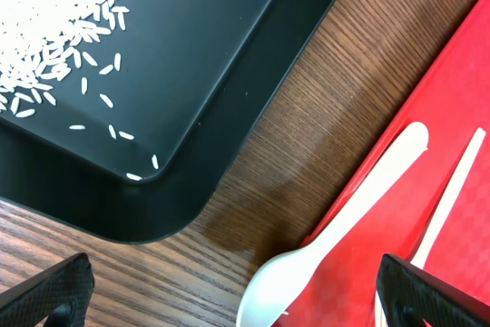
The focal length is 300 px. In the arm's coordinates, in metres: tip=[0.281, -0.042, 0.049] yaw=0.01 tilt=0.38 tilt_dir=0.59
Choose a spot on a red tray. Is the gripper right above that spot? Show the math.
Red tray: pixel (469, 94)
Where the gripper would land: (197, 200)
Gap right in the image ≈ 0.179 m
Gap up in the image ≈ 0.054 m
Image right, in the arm's axes = (cos(yaw), sin(yaw)) = (cos(0.01), sin(0.01)) = (1.000, 0.010)
Image up, in the arm's axes = (-sin(yaw), cos(yaw)) = (-0.010, 1.000)
Move = gap right × image right + gap up × image up = 0.179 × (1.000, 0.010) + 0.054 × (-0.010, 1.000) = (0.178, 0.056) m
New position = tip + move = (0.281, -0.042) + (0.178, 0.056) = (0.459, 0.014) m
Length of the move = √(0.178² + 0.056²) = 0.187 m
Lined up (within 0.02 m)? 0.187 ≥ 0.02, so no
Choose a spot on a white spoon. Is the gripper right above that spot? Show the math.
White spoon: pixel (278, 282)
Where the gripper would land: (197, 200)
Gap right in the image ≈ 0.035 m
Gap up in the image ≈ -0.037 m
Image right, in the arm's axes = (cos(yaw), sin(yaw)) = (cos(0.01), sin(0.01)) = (1.000, 0.010)
Image up, in the arm's axes = (-sin(yaw), cos(yaw)) = (-0.010, 1.000)
Move = gap right × image right + gap up × image up = 0.035 × (1.000, 0.010) + (-0.037) × (-0.010, 1.000) = (0.035, -0.037) m
New position = tip + move = (0.281, -0.042) + (0.035, -0.037) = (0.316, -0.079) m
Length of the move = √(0.035² + (-0.037)²) = 0.051 m
Lined up (within 0.02 m)? 0.051 ≥ 0.02, so no
